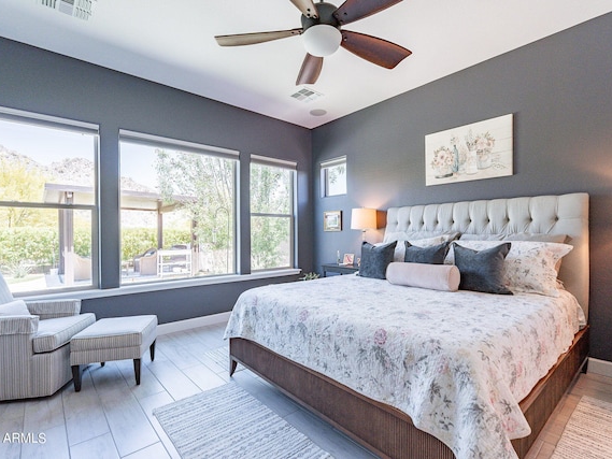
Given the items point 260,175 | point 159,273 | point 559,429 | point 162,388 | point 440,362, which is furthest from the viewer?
point 260,175

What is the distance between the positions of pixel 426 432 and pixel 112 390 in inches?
92.5

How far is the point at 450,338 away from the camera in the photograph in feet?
4.35

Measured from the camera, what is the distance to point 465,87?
335 centimetres

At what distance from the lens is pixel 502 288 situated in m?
2.24

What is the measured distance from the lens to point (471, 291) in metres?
2.33

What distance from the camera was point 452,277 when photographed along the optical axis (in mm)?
2332

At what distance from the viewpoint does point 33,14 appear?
2.54 m

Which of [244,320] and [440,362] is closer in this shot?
[440,362]

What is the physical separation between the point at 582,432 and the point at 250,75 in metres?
4.22

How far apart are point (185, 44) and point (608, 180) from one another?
404 cm

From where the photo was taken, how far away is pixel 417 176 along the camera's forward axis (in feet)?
12.6

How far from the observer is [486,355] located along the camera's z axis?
1237 mm

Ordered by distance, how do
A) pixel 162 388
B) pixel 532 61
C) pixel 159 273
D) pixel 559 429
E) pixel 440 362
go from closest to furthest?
pixel 440 362 < pixel 559 429 < pixel 162 388 < pixel 532 61 < pixel 159 273

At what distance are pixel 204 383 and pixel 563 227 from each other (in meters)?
3.35

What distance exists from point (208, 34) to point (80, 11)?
3.27 feet

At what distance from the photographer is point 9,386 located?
85.3 inches

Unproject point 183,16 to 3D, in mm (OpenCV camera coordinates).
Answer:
(-1045, -1821, 2561)

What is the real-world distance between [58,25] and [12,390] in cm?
300

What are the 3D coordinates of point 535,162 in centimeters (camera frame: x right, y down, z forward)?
(226, -66, 286)

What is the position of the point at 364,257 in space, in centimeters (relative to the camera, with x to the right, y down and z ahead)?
(63, 30, 320)

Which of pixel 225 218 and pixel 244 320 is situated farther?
pixel 225 218

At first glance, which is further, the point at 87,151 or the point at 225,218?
the point at 225,218
